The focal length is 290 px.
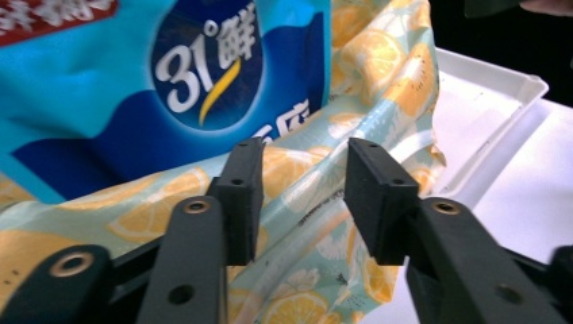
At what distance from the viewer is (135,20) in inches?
3.94

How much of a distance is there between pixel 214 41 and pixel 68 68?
59mm

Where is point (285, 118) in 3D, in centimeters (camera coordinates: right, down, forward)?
(0.0, -2.7, 17.9)

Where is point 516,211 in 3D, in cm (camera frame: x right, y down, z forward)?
(24.7, 5.3, 31.2)

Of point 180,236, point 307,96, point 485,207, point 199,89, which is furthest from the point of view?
point 485,207

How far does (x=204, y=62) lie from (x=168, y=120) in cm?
3.1

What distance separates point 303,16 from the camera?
168 mm

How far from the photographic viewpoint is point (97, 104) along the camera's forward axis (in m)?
0.095

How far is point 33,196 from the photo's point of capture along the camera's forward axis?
3.20 inches

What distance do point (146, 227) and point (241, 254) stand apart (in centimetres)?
3.1

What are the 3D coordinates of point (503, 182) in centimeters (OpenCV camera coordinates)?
(25.4, 2.4, 34.0)

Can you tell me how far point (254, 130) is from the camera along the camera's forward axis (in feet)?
0.536

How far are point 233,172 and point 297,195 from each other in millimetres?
28

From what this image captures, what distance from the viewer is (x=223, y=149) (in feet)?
0.486

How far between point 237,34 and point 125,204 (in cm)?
9.2

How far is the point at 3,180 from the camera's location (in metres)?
0.085

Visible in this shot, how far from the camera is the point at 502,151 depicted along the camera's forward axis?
0.377 metres

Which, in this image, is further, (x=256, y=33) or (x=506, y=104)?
(x=506, y=104)

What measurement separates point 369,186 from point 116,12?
0.097 metres

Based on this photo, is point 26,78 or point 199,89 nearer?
point 26,78

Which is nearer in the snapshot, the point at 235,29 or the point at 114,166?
the point at 114,166

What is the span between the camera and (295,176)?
0.352 ft

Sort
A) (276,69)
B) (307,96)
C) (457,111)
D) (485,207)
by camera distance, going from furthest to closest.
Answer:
(457,111)
(485,207)
(307,96)
(276,69)
